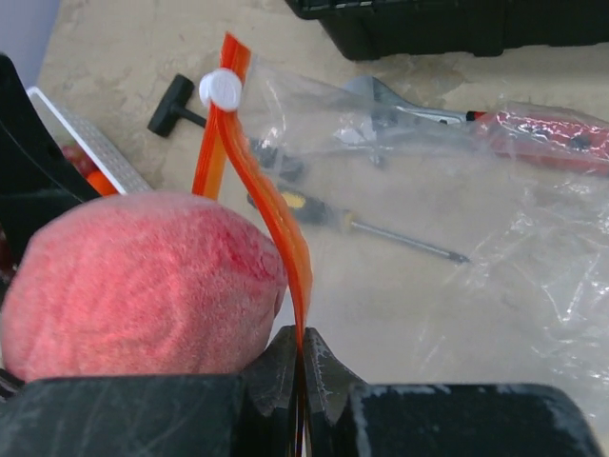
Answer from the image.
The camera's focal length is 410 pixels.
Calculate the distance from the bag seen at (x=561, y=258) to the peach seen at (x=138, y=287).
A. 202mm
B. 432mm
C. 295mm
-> C
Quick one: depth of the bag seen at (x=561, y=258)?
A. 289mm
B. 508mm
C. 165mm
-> A
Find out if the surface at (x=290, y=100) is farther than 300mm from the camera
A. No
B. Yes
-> B
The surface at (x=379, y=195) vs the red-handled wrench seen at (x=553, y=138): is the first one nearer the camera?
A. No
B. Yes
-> A
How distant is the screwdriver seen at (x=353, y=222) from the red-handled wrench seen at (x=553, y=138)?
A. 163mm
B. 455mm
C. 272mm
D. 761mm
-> A
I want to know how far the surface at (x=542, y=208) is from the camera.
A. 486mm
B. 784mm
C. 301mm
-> C
